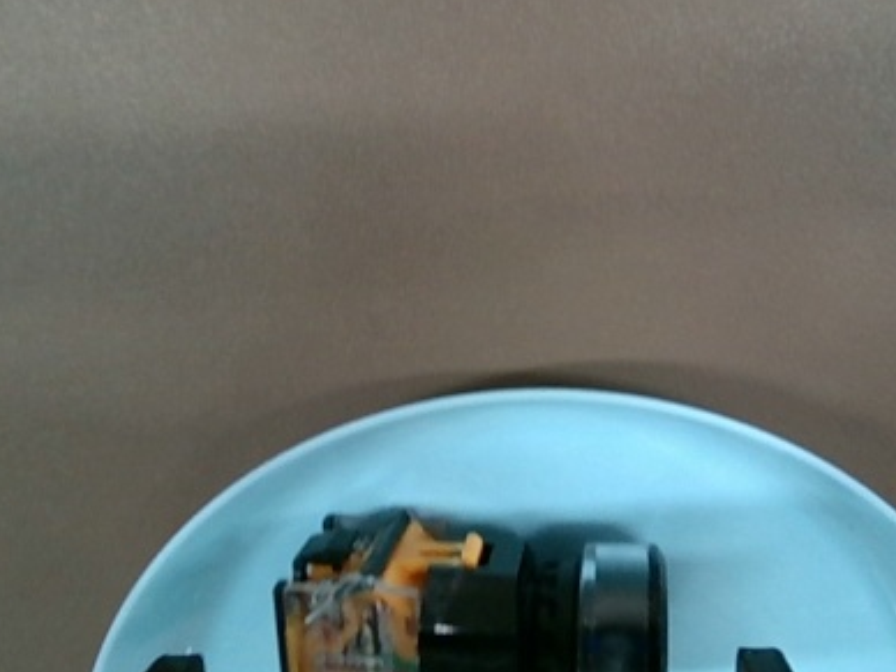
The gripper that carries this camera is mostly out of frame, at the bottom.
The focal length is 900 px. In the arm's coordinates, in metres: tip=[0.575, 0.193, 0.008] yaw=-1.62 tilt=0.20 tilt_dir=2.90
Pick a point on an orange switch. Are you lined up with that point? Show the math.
Orange switch: at (469, 656)
Going straight down, the gripper lands at: (477, 669)
Offset right in the image: about 0.000 m
Offset up in the image: about 0.014 m
Image right, in the arm's axes = (cos(yaw), sin(yaw)) = (cos(-1.62), sin(-1.62)) = (-0.049, -0.999)
Image up, in the arm's axes = (-sin(yaw), cos(yaw)) = (0.999, -0.049)
Move = offset right * image right + offset up * image up = 0.000 * (-0.049, -0.999) + 0.014 * (0.999, -0.049) = (0.014, -0.001) m
New position = tip + move = (0.575, 0.193) + (0.014, -0.001) = (0.589, 0.192) m
Distance to move = sqrt(0.014^2 + (-0.001)^2) = 0.014 m
Lined up (within 0.02 m)? 0.014 < 0.02, so yes
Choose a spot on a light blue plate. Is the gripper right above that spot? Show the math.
Light blue plate: at (827, 529)
Going straight down, the gripper lands at: (477, 669)
Offset right in the image: about 0.066 m
Offset up in the image: about 0.021 m
Image right, in the arm's axes = (cos(yaw), sin(yaw)) = (cos(-1.62), sin(-1.62)) = (-0.049, -0.999)
Image up, in the arm's axes = (-sin(yaw), cos(yaw)) = (0.999, -0.049)
Move = offset right * image right + offset up * image up = 0.066 * (-0.049, -0.999) + 0.021 * (0.999, -0.049) = (0.018, -0.067) m
New position = tip + move = (0.575, 0.193) + (0.018, -0.067) = (0.593, 0.126) m
Distance to move = sqrt(0.018^2 + (-0.067)^2) = 0.069 m
Lined up (within 0.02 m)? 0.069 >= 0.02, so no
